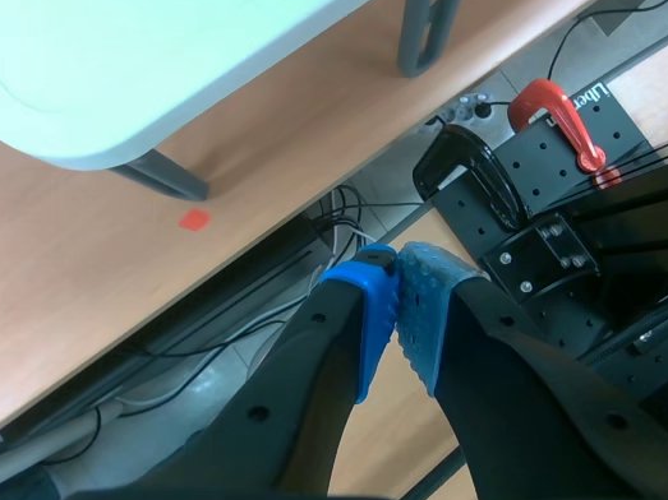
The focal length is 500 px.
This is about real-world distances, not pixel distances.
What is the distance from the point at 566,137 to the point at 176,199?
1.203 feet

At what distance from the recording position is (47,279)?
0.486 metres

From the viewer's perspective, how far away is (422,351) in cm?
11.7

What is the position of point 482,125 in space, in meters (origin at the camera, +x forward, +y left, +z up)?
(1.206, -0.360, 0.303)

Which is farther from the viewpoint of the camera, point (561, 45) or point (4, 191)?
point (561, 45)

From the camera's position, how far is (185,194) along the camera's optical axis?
43.3 centimetres

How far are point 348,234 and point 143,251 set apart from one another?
69.9 cm

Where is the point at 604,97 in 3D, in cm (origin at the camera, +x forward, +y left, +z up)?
(44.9, -24.8, 14.0)

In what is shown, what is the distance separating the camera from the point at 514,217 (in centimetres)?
43.2

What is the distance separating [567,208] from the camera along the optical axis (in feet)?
1.266

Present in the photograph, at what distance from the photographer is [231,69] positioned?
256mm

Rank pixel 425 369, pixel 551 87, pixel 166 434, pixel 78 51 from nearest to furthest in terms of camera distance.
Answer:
pixel 425 369
pixel 78 51
pixel 551 87
pixel 166 434

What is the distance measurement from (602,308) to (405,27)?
0.943 ft

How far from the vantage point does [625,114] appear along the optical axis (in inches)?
17.61

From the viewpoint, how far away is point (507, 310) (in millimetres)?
94

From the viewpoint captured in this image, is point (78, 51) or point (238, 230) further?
point (238, 230)

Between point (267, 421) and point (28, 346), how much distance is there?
0.508m

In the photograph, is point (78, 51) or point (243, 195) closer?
point (78, 51)

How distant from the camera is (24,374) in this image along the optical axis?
486 mm

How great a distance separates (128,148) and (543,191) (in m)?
0.350

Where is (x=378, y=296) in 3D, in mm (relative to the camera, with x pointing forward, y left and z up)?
(112, -10, -10)

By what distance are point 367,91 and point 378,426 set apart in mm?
312

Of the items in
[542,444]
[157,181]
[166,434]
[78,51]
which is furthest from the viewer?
[166,434]
